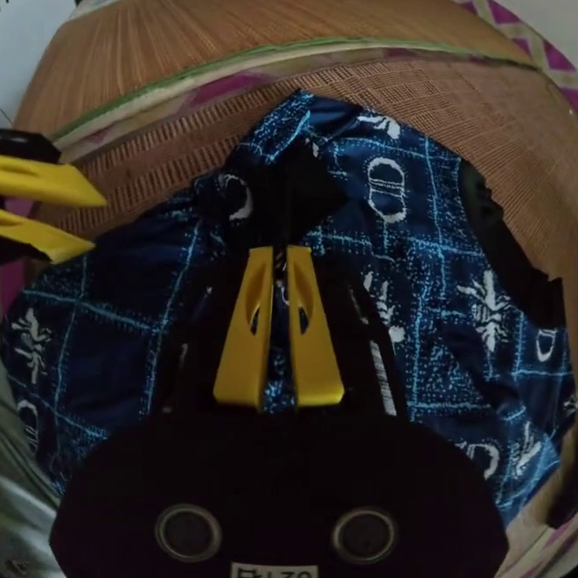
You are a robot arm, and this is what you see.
- Along the viewing direction, how far away is the point at (175, 119)?
- 25.2 cm.
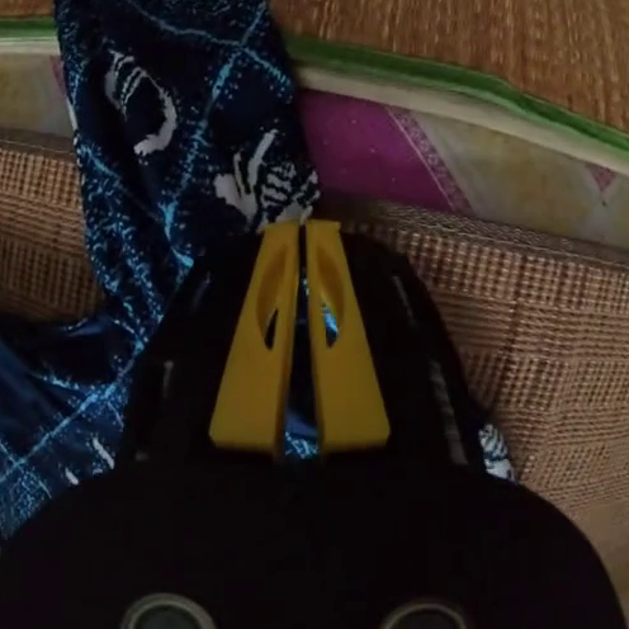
- Along the viewing direction, how far away is the point at (1, 388)?
- 19.1 cm.
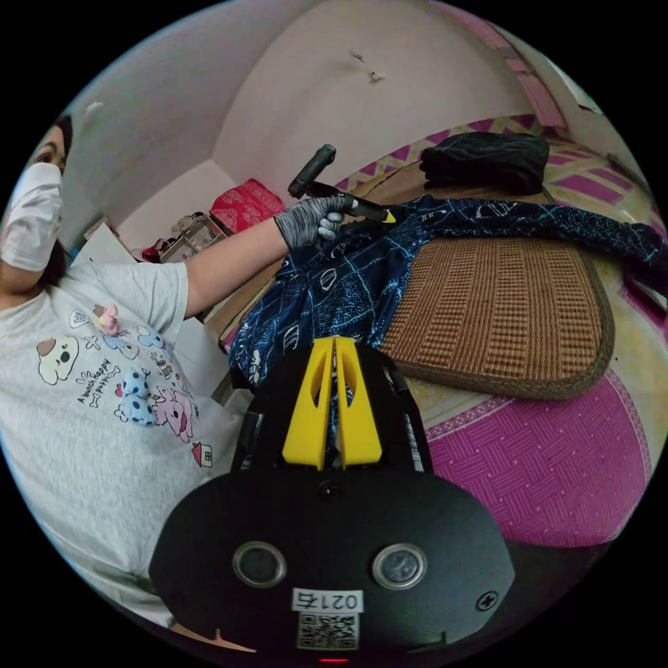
- Along the viewing direction, how far away is the point at (485, 321)?
- 17.8 cm.
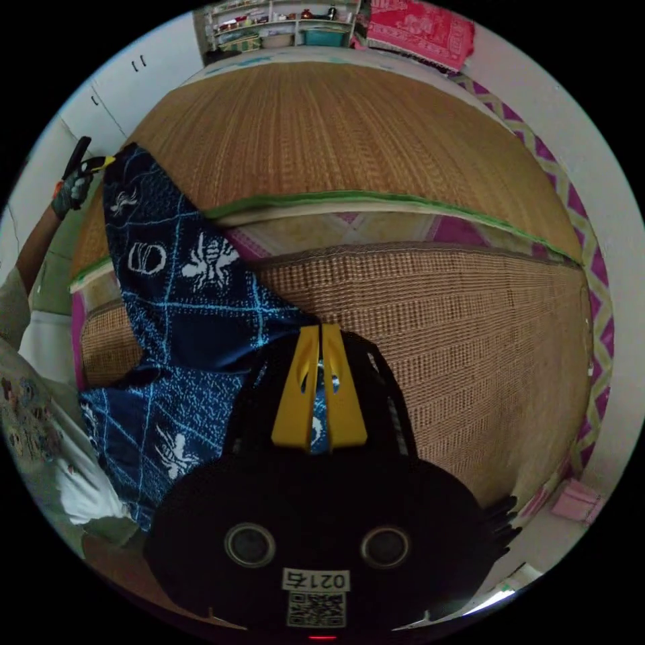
- Along the viewing direction, how far away is the point at (471, 426)?
- 20.6 cm.
